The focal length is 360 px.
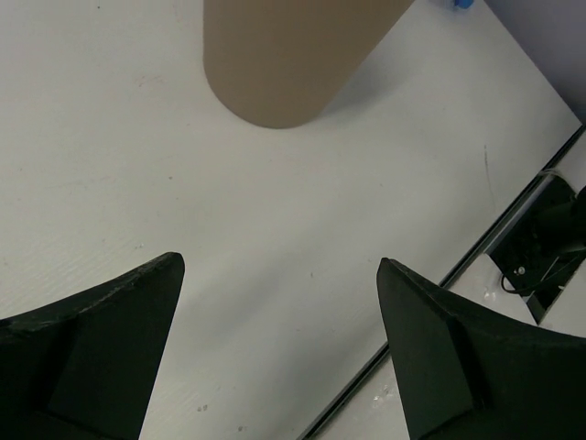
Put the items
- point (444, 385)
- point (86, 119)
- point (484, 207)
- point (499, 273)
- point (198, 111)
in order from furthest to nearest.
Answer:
point (484, 207)
point (499, 273)
point (198, 111)
point (86, 119)
point (444, 385)

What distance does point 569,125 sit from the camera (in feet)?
1.923

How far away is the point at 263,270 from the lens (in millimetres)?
371

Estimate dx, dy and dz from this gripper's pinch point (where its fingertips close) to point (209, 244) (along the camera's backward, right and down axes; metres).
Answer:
(-0.212, -0.078, 0.004)

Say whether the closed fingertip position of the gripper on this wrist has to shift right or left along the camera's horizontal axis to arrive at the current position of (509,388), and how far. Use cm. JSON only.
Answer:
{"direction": "right", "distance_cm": 4.2}

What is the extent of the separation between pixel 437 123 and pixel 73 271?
471 mm

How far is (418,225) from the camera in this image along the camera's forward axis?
44.5 centimetres

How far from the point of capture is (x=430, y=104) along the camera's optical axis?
0.502 m

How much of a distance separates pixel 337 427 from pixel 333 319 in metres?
0.104

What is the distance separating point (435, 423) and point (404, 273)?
0.045 m

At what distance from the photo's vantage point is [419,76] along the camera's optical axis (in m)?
0.508

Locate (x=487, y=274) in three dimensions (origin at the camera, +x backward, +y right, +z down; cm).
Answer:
(-44.9, 24.5, 6.4)

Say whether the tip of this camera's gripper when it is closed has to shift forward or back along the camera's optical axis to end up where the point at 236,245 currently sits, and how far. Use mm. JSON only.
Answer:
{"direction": "forward", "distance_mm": 220}

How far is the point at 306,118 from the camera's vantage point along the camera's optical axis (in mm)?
416

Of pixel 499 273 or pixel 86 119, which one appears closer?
pixel 86 119

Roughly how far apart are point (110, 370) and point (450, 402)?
8.4 cm

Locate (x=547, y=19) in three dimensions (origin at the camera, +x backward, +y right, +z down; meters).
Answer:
(-0.580, 0.414, -0.331)

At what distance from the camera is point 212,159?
0.385m

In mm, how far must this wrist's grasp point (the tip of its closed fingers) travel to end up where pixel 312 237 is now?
249

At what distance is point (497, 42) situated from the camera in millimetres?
581

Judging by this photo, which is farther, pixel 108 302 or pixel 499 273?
pixel 499 273

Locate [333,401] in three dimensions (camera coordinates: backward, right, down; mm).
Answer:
(-363, 41, 180)

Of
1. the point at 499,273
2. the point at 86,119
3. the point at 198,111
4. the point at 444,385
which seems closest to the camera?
the point at 444,385

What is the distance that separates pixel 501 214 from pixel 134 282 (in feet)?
1.673

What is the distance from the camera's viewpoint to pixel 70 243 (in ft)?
1.061

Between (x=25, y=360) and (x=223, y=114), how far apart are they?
14.58 inches

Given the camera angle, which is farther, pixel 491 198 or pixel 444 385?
pixel 491 198
